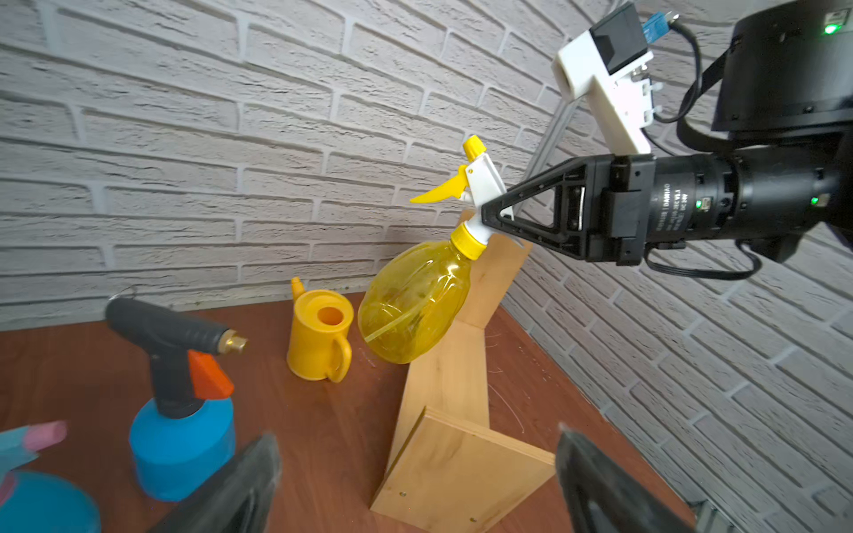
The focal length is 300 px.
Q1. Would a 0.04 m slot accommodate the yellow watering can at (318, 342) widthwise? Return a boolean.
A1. False

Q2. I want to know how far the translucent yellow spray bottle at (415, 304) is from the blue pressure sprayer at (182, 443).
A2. Approx. 0.278 m.

